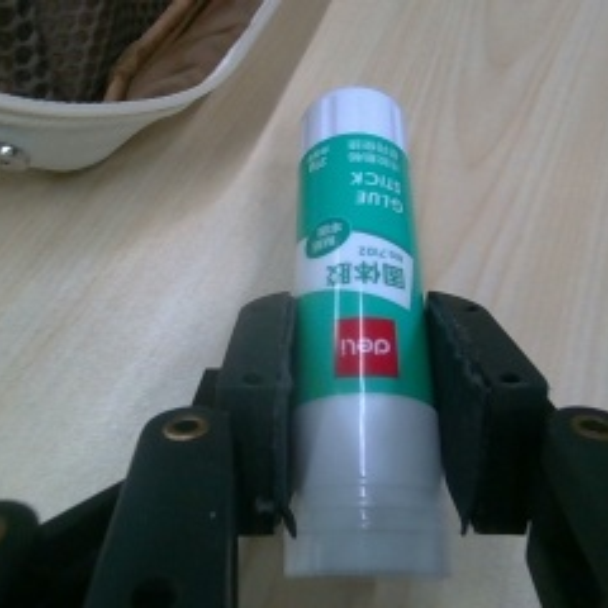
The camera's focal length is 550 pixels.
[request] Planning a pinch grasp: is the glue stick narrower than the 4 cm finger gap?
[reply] Yes
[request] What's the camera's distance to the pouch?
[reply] 11.8 cm
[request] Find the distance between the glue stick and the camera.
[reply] 8.2 cm
